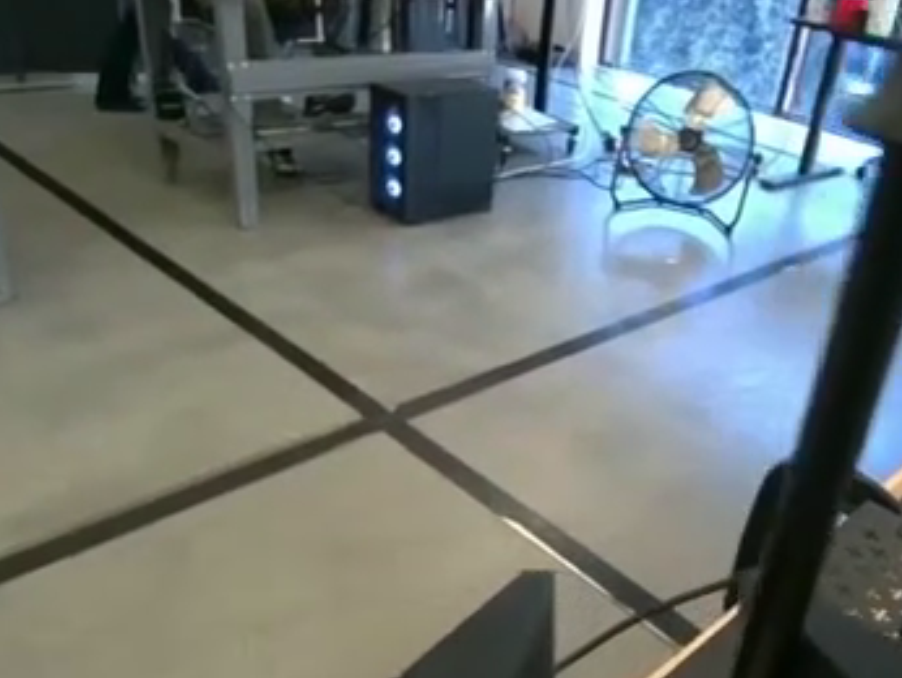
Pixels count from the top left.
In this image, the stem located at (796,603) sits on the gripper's right.
